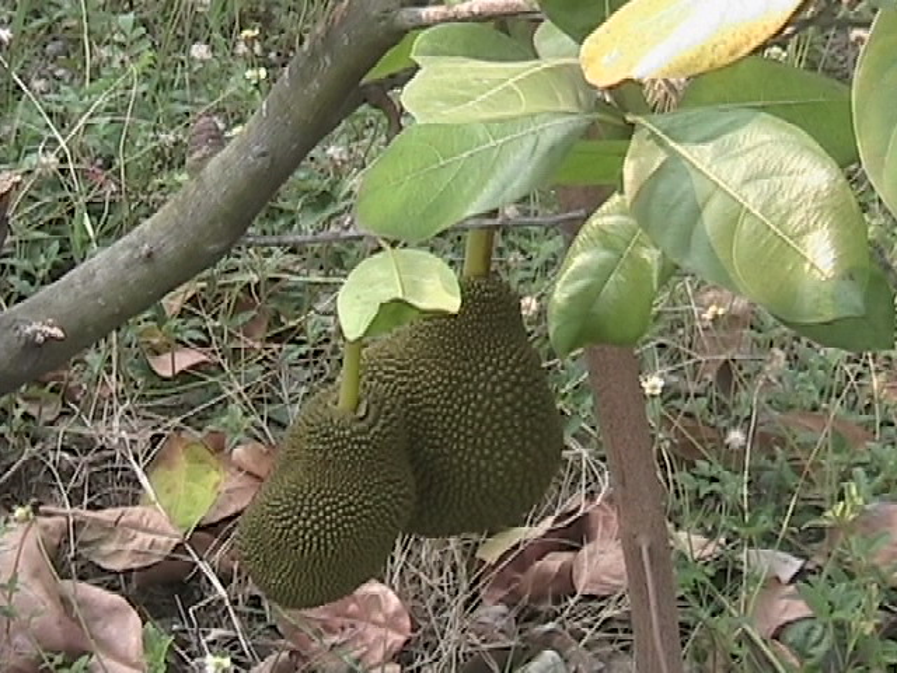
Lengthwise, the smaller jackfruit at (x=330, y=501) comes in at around 0.2 m.
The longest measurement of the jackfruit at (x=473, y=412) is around 0.2 m.
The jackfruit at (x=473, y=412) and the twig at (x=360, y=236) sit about 0.2 m from each other.
